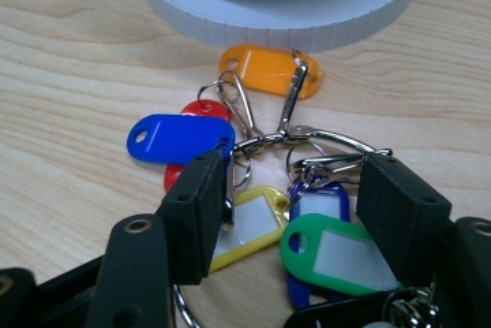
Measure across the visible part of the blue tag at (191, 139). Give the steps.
Physical size ≈ 4.3 cm
Opposite edges: (129, 136), (233, 142)
Size in pixels = √((233 - 129)² + (142 - 136)²) = 104 px
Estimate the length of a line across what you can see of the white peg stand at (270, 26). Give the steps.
Physical size ≈ 10.8 cm
Opposite edges: (173, 26), (385, 26)
Size in pixels = 385 - 173 = 212 px
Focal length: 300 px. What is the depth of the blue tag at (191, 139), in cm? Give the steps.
Distance = focal length · physical size / size in pixels = 300 · 4.3 / 104 = 12.4 cm
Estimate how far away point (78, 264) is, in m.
0.102
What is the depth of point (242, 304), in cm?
9.7
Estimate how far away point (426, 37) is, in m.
0.150
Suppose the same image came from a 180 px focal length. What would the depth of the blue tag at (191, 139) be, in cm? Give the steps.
Distance = focal length · physical size / size in pixels = 180 · 4.3 / 104 = 7.4 cm
